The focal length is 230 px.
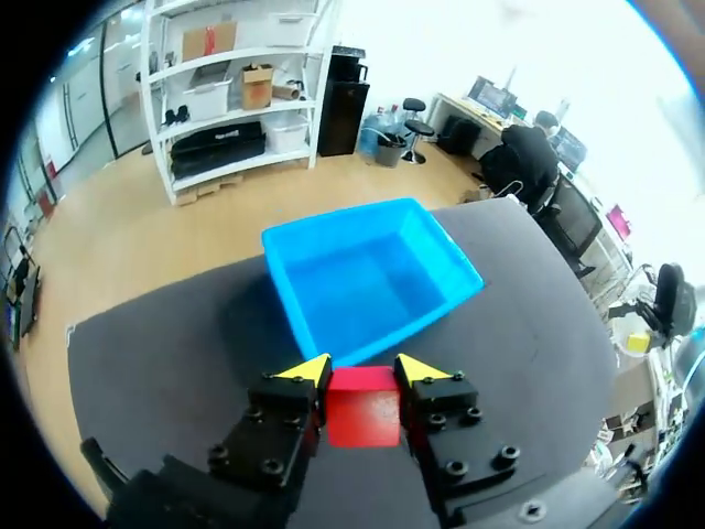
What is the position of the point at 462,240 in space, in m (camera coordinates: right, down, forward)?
(0.191, -0.056, 0.416)

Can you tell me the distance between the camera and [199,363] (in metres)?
0.207

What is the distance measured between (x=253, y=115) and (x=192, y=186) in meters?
0.708

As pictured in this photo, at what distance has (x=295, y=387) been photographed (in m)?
0.077

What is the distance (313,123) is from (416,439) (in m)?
1.753

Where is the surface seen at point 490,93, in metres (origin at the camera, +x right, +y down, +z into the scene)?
(1.441, -1.991, 1.742)

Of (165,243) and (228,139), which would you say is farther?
(228,139)

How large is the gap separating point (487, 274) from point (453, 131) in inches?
98.92

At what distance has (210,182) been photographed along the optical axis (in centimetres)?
130.4

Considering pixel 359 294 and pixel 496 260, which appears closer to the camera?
pixel 359 294

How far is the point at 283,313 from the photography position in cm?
26.9

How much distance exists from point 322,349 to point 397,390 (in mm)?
178

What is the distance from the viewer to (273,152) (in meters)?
1.455

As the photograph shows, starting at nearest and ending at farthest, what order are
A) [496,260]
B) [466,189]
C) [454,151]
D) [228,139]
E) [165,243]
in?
[496,260]
[165,243]
[228,139]
[466,189]
[454,151]

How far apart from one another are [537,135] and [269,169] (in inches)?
81.21

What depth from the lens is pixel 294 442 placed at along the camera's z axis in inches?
2.13

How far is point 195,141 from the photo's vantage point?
3.618 feet

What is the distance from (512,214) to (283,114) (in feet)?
5.643

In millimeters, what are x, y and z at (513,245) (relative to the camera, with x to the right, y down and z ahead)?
(353, -57, 459)

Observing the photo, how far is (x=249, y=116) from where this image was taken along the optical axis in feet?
4.356

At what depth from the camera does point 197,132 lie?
1.135m

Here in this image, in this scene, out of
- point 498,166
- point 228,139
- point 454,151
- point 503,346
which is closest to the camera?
point 503,346

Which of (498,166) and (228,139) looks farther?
(498,166)
